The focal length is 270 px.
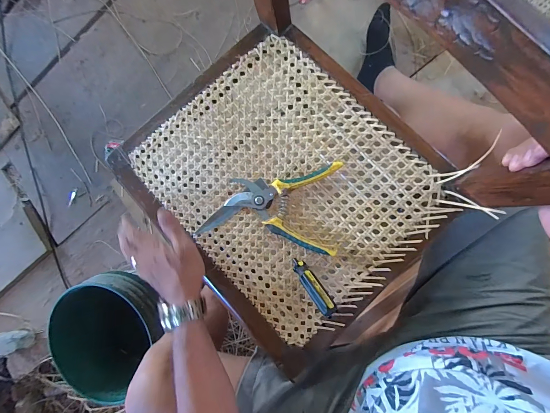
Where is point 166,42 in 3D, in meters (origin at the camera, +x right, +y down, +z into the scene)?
(-0.377, -0.566, 0.943)

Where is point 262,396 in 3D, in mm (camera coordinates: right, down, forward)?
(-19, 295, 424)

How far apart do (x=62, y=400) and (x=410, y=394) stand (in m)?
1.442

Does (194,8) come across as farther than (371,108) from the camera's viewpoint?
Yes

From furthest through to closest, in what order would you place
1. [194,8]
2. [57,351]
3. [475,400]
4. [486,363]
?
[194,8] → [57,351] → [486,363] → [475,400]

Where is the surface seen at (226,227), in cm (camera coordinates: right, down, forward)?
(-7.9, 3.4, 44.4)

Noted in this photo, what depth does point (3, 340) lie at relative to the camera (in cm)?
100.0

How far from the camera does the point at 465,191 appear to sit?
14.94 inches

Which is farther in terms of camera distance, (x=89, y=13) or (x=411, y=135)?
(x=89, y=13)

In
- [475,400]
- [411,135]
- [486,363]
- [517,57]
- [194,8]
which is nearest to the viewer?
[517,57]

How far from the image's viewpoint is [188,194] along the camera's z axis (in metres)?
0.455

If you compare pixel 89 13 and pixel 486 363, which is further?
pixel 89 13

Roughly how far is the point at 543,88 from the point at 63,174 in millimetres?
1269

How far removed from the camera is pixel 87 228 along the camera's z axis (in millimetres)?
1019

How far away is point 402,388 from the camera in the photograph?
1.081ft

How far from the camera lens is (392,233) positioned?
0.405m

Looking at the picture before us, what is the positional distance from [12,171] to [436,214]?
1460mm

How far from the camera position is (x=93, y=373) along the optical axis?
29.76 inches

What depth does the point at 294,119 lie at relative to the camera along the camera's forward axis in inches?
16.95

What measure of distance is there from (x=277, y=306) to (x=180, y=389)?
0.168m

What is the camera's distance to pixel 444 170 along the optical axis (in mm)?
396

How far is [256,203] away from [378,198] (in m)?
0.185

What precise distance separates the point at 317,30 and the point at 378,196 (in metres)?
0.730
